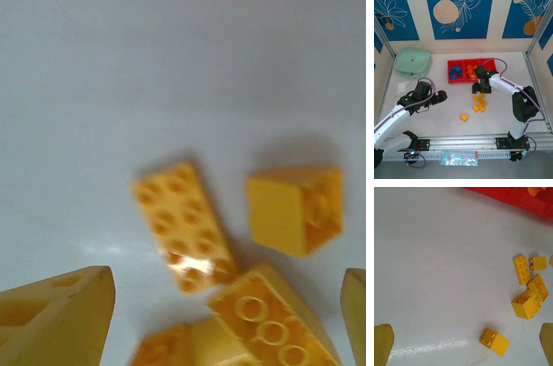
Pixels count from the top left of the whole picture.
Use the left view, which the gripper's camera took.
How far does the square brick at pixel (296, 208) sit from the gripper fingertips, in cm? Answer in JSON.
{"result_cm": 4.6}
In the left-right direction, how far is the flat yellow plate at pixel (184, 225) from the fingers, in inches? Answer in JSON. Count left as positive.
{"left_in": 0.8}
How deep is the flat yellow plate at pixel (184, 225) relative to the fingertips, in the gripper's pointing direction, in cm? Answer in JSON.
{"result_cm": 5.8}
